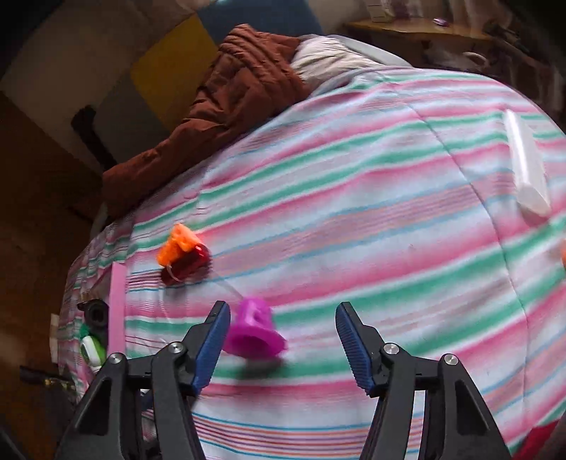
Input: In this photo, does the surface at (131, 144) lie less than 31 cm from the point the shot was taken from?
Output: No.
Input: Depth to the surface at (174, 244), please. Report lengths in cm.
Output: Around 25.4 cm.
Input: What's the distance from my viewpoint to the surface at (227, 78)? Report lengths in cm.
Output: It's roughly 32.8 cm from the lens.
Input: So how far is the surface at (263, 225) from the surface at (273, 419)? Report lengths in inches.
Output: Roughly 7.5 in in a straight line.
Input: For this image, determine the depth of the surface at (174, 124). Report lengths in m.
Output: 0.743 m.
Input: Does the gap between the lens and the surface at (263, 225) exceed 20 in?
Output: No.
